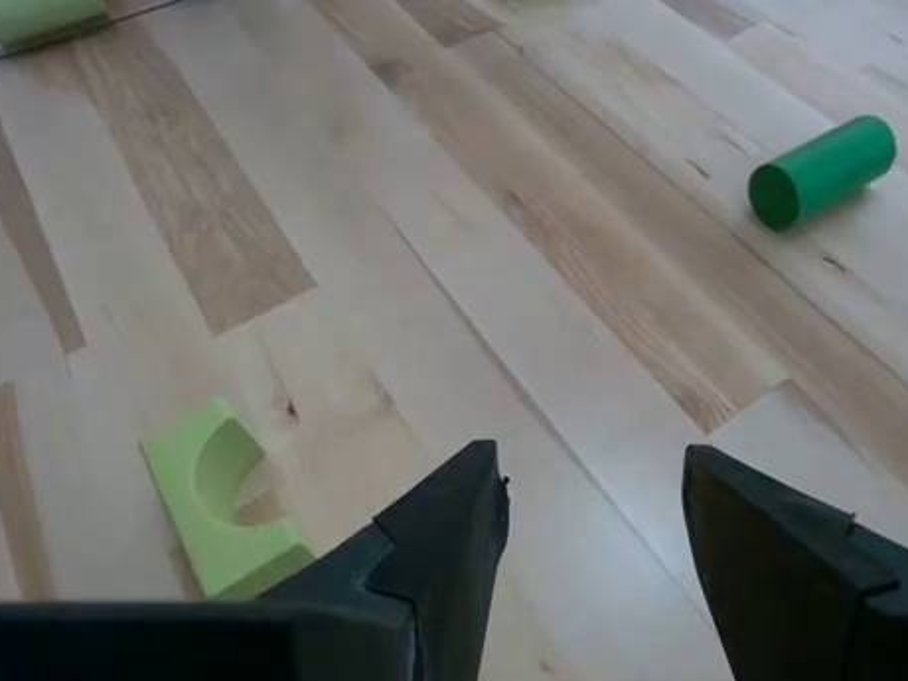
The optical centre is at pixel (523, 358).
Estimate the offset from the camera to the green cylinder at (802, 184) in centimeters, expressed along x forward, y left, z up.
(26.5, -11.1, 7.2)
